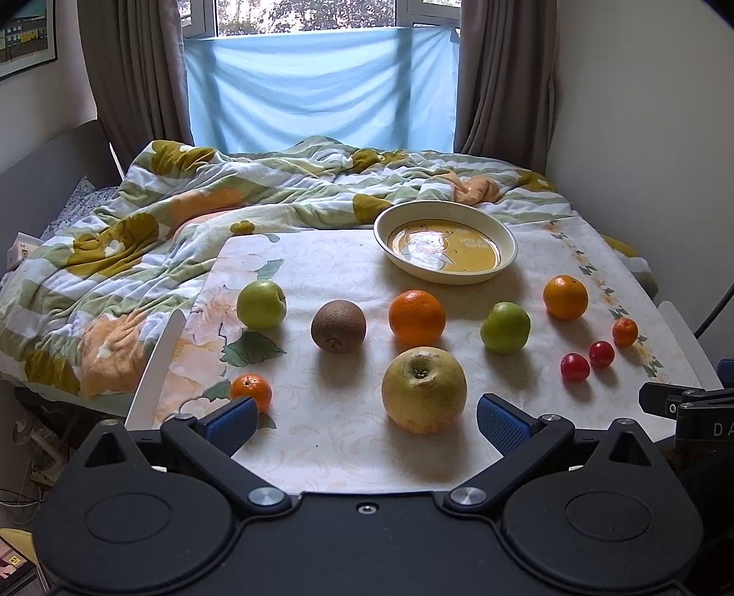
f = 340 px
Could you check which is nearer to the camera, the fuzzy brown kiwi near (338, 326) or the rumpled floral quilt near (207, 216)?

fuzzy brown kiwi

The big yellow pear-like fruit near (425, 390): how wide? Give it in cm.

6.7

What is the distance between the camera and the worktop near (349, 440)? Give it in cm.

27.2

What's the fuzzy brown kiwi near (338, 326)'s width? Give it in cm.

5.4

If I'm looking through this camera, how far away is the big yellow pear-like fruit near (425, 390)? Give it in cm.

24.5

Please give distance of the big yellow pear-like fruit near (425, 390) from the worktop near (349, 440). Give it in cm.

8.0

